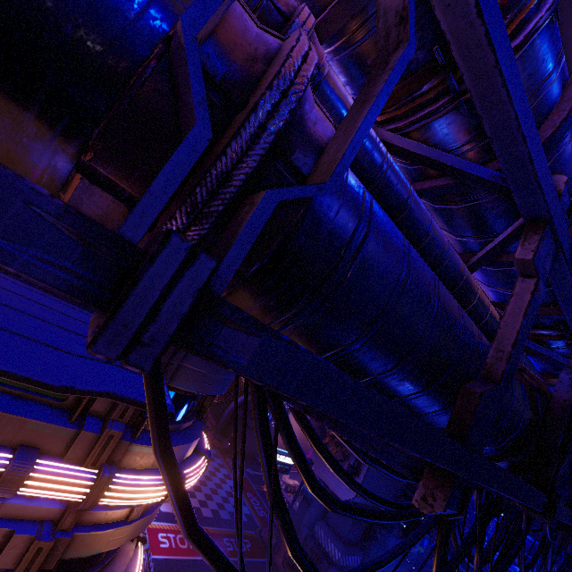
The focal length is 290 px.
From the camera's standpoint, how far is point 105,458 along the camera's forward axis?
709 cm

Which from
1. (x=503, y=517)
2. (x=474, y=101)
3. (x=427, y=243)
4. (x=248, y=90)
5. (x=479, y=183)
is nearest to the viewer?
(x=248, y=90)

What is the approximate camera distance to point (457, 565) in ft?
14.9

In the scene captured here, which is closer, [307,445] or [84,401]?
[84,401]

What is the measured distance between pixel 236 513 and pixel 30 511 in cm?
779

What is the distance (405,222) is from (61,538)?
10.3m

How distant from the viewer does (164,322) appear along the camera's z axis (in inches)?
29.7

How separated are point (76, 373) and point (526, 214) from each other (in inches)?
197

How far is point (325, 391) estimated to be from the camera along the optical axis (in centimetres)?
121

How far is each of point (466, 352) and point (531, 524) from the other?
291 inches

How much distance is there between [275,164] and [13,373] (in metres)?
3.42

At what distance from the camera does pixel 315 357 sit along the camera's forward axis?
3.80ft

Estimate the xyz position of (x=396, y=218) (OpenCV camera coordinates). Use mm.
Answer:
(1137, -695, 2947)

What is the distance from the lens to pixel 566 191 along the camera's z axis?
2.57 m

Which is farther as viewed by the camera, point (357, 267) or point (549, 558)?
point (549, 558)

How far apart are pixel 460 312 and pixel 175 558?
24276 mm

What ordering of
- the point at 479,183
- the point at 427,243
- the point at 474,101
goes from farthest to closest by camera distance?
the point at 427,243 → the point at 479,183 → the point at 474,101

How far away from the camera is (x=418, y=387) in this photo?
7.52 feet

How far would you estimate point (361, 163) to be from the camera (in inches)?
101

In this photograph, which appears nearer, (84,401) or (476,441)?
(476,441)

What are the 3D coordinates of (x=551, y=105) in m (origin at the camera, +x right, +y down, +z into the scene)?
(2.49, -1.70, 2.68)

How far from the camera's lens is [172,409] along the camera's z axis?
395cm

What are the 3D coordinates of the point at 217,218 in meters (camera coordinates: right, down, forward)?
(-0.25, -0.25, 1.05)
